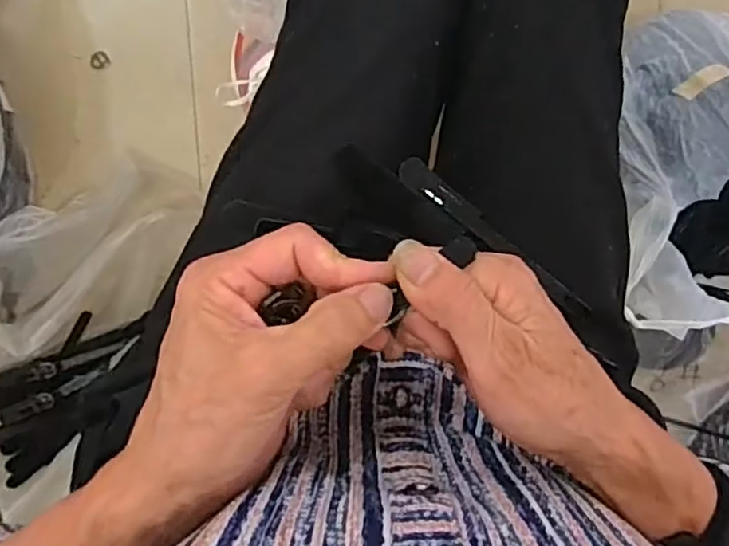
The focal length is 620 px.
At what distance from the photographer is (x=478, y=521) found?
22.7 cm

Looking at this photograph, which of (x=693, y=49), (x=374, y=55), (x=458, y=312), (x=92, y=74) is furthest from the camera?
(x=92, y=74)

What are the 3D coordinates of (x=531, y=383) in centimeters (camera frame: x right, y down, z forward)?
(6.2, 3.9, 23.2)

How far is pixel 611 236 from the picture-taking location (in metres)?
0.38

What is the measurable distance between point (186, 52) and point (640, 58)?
0.53 m

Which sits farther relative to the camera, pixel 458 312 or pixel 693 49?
pixel 693 49

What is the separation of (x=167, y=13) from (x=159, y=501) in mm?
672

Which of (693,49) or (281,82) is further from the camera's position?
(693,49)

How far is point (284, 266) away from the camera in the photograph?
0.25 m

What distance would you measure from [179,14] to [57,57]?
15.0 cm

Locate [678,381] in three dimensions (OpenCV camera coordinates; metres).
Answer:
(0.376, 0.126, 0.732)

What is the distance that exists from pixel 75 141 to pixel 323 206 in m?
0.55

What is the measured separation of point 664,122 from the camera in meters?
0.57

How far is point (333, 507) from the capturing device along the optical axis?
0.24 metres

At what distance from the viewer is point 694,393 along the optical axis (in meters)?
0.71

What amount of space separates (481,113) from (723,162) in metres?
0.33

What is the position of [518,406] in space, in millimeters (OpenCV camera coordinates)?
(57, 47, 232)

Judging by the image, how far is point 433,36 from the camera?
13.89 inches

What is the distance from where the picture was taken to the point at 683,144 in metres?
0.56

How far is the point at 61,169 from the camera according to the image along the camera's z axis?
0.80 meters

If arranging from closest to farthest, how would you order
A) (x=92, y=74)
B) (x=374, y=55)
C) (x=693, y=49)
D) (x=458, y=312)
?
(x=458, y=312)
(x=374, y=55)
(x=693, y=49)
(x=92, y=74)

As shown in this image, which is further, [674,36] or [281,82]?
[674,36]

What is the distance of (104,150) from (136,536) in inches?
25.36
